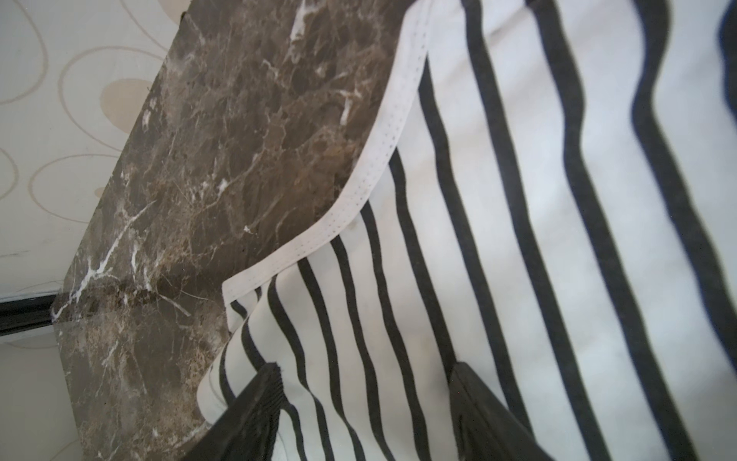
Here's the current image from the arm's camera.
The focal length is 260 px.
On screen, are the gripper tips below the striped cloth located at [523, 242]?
yes
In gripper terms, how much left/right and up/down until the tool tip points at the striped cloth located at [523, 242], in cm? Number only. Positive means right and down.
[5.0, -4.8]
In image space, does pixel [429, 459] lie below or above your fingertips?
below
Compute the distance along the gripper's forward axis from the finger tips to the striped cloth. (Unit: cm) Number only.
0.9
